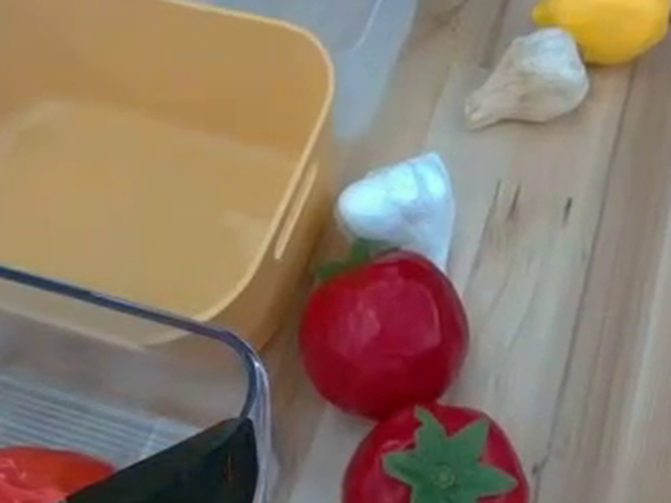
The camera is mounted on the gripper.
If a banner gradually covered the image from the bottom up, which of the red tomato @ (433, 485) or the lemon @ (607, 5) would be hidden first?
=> the red tomato
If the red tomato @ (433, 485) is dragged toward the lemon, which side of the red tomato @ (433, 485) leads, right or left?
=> right
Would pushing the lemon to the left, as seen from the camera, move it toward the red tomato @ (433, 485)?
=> yes
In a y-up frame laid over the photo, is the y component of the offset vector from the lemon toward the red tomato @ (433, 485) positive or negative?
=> negative
